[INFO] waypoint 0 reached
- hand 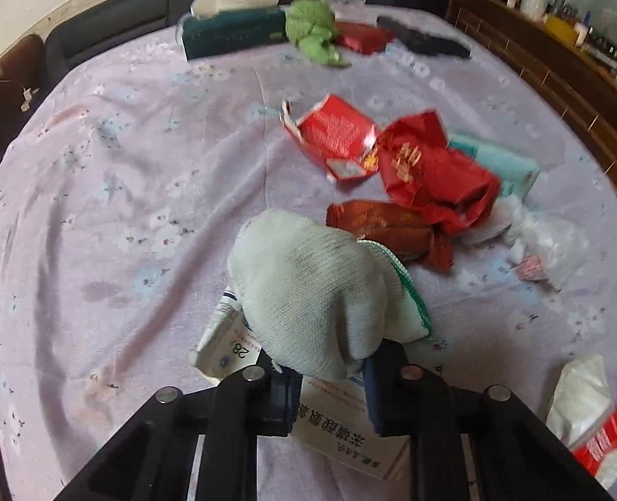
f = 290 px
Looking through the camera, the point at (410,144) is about 15.4 cm away.
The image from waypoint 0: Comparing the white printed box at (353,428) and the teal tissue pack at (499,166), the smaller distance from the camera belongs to the white printed box.
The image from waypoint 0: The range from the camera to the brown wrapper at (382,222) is 14.5 cm.
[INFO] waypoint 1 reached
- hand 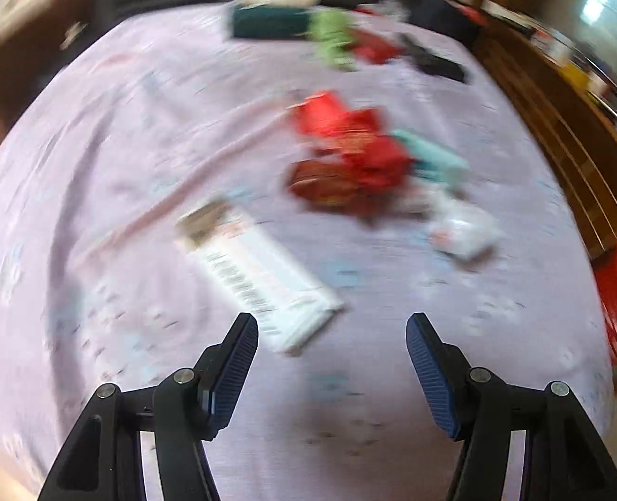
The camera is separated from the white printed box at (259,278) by 19.1 cm.
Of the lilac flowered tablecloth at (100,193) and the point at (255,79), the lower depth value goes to the lilac flowered tablecloth at (100,193).
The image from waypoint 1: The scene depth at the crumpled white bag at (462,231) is 20.1 cm.
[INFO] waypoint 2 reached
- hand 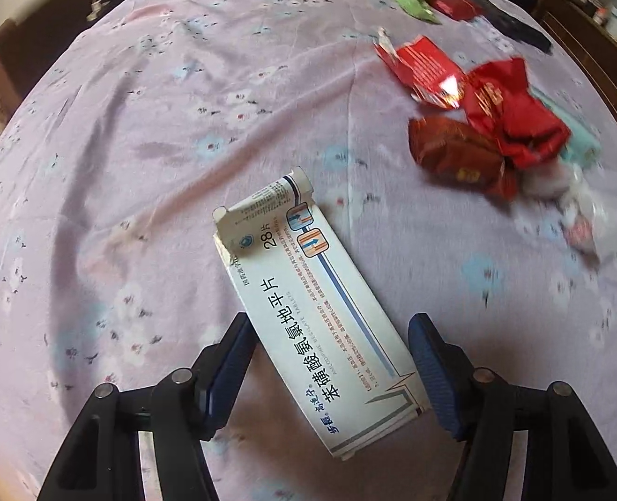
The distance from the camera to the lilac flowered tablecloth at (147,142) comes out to 16.8 cm.
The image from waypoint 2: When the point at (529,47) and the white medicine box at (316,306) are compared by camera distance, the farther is the point at (529,47).
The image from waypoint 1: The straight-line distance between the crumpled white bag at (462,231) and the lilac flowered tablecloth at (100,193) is 32.3 cm.
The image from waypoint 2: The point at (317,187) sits 15.4 cm from the camera.
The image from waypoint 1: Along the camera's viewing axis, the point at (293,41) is 38.2 cm out.
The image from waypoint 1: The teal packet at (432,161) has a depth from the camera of 21.5 cm.
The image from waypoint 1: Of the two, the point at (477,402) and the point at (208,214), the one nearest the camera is the point at (477,402).
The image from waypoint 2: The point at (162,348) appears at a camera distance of 12.2 cm.
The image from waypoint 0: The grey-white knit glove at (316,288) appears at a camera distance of 8.0 cm.
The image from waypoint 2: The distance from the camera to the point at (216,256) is 13.9 cm.
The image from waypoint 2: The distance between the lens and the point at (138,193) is 15.2 cm.
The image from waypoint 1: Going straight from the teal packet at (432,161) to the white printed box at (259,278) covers 16.5 cm.
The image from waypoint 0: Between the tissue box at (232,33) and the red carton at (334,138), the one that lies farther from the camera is the tissue box.
